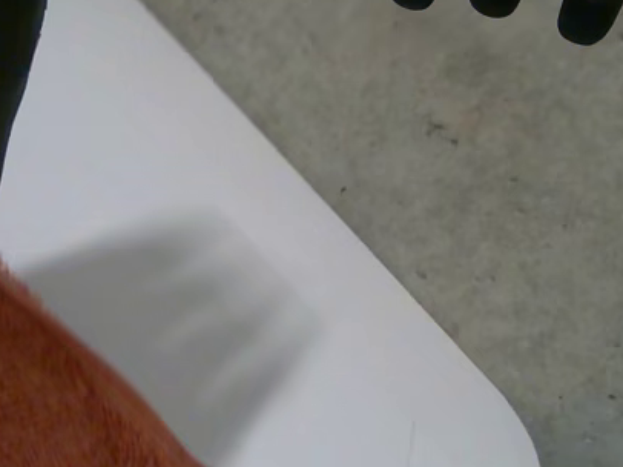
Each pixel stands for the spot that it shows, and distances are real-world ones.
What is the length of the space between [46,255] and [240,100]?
1.051 feet

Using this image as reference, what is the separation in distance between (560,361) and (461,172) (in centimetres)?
17.2

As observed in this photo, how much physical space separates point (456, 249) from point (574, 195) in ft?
0.320

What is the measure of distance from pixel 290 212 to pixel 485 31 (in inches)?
7.94

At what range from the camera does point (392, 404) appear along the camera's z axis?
1.090 feet

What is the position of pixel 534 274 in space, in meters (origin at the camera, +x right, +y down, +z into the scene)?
(0.176, 0.032, 0.478)

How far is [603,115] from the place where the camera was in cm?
44.2

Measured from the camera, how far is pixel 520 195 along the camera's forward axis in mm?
468

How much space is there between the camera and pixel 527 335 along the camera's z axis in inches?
19.29

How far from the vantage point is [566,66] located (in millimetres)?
442

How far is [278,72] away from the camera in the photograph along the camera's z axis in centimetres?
49.2

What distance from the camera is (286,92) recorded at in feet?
1.621

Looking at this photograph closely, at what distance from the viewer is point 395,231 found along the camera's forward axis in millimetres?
496

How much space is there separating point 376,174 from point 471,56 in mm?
116

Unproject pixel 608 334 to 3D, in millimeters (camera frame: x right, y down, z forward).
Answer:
(232, 79, 474)

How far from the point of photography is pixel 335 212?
50.1 centimetres

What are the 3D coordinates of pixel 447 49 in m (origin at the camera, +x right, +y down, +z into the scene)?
(0.104, -0.140, 0.459)

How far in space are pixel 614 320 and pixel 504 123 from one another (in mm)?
175
